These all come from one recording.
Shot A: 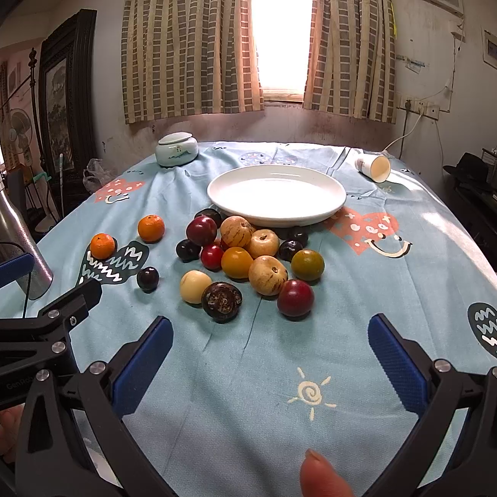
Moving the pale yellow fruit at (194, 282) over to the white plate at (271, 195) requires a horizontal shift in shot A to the right.
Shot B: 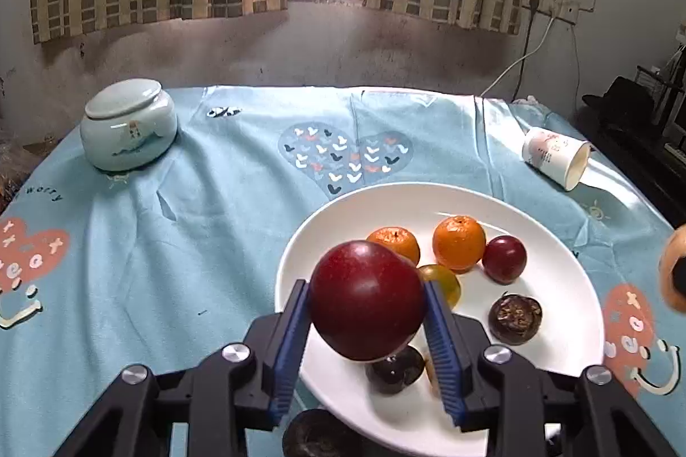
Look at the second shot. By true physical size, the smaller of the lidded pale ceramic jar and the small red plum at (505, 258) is the small red plum.
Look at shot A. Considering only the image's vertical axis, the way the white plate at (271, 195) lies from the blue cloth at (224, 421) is up.
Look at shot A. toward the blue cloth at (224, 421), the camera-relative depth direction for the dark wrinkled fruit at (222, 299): closer
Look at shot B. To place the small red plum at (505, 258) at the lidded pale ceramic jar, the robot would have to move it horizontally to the left in the image.
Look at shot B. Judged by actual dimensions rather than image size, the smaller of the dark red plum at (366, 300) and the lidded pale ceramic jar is the dark red plum.
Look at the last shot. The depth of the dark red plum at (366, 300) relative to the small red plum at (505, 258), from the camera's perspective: closer.
